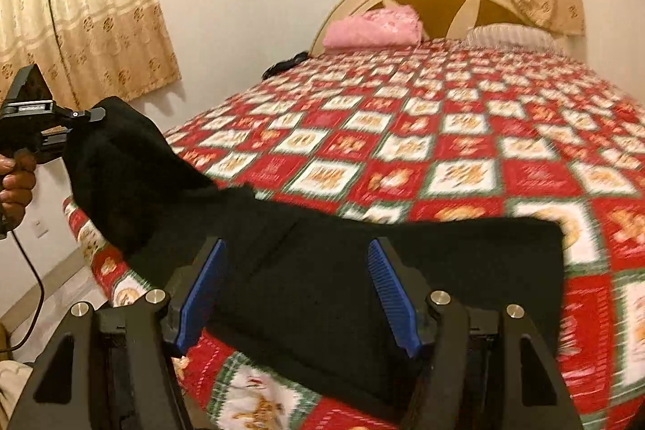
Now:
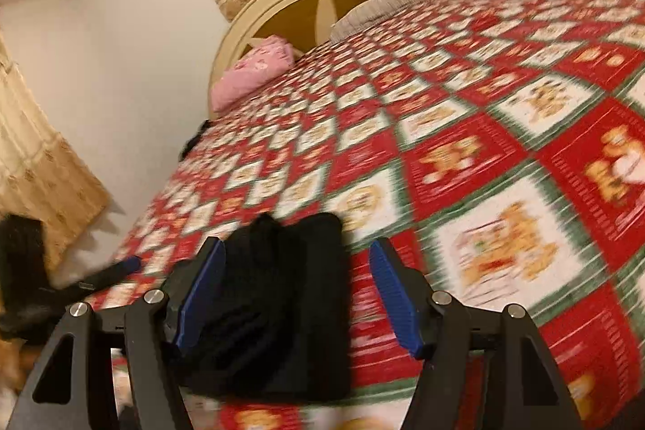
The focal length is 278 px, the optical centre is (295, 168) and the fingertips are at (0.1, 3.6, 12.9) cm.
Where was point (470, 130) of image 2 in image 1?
[644, 211]
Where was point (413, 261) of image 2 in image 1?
[606, 306]
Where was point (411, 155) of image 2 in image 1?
[598, 204]
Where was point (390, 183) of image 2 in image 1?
[584, 220]
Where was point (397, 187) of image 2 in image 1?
[593, 229]
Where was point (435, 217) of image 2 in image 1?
[625, 272]
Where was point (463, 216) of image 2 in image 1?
[644, 282]
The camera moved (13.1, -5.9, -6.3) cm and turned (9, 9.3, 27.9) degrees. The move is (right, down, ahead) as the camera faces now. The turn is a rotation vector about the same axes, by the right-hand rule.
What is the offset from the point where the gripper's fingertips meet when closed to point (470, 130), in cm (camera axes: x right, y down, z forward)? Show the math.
Same point in image 1: (644, 211)
Lens distortion: too large to triangulate
Depth by eye: about 20.1 cm
Right of the camera: about 15.0 cm
Down from the camera: about -3.2 cm
From the fingertips = (right, down, depth) - fingertips = (15.0, -3.2, 20.1) - (0.1, 3.6, 12.9) = (14.9, -6.8, 7.2) cm
Between the fingers? no
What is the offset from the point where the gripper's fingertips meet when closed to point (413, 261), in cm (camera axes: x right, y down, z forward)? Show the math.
Same point in image 1: (606, 306)
Lens distortion: too large to triangulate
Depth by eye: about 15.3 cm
Right of the camera: about 7.3 cm
Down from the camera: about 5.8 cm
From the fingertips = (right, down, depth) - fingertips = (7.3, 5.8, 15.3) - (0.1, 3.6, 12.9) = (7.2, 2.2, 2.4) cm
Between the fingers? no
